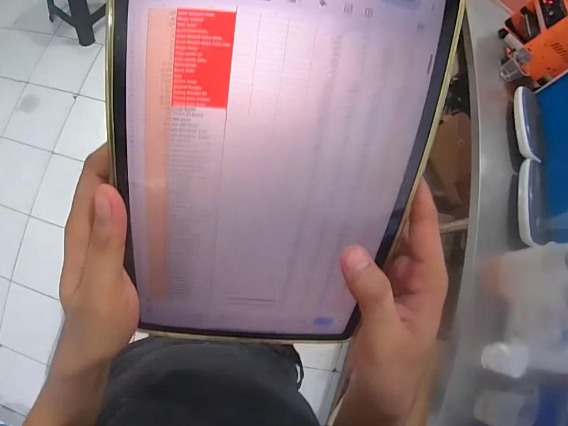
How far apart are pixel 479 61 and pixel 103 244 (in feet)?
4.289

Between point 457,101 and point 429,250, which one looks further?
point 457,101

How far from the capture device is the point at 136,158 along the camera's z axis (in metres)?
0.169

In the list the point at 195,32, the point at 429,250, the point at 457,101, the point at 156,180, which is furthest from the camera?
the point at 457,101

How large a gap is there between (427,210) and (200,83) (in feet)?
0.467

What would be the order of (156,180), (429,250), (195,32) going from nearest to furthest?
(195,32), (156,180), (429,250)

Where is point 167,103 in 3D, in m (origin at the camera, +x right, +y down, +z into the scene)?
(-0.053, -0.051, 0.157)

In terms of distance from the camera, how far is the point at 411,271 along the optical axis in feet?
0.687

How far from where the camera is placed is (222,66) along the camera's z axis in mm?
151

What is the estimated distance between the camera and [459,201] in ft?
4.902

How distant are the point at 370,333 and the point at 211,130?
0.137 meters

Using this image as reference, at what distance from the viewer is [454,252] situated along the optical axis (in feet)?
4.728

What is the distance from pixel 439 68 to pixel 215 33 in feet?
0.362

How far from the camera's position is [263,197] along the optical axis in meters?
0.190

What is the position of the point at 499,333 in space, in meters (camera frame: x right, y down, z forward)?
(0.597, 0.326, 0.822)

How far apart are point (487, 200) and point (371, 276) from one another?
91.8cm

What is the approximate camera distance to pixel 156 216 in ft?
0.618

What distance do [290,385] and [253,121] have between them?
1.037 feet

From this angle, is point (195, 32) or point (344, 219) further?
point (344, 219)

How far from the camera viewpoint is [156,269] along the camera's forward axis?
20.8 cm

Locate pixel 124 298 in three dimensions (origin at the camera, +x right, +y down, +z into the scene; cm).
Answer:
(-8.7, 4.8, 18.2)

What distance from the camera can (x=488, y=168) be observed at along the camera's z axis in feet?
3.138

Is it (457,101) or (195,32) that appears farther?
(457,101)
